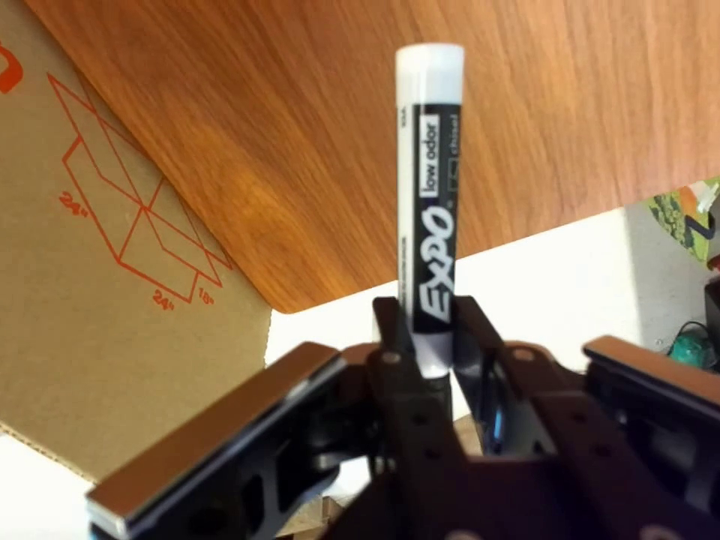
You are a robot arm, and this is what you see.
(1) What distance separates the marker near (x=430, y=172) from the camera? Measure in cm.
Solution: 15.4 cm
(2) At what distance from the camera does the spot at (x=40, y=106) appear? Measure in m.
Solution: 0.243 m
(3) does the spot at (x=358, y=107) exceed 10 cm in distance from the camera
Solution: yes
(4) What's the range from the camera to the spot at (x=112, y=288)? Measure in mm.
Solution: 254 mm
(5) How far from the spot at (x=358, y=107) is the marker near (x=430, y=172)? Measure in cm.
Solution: 14.7 cm
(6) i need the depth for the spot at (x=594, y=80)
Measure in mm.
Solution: 280 mm
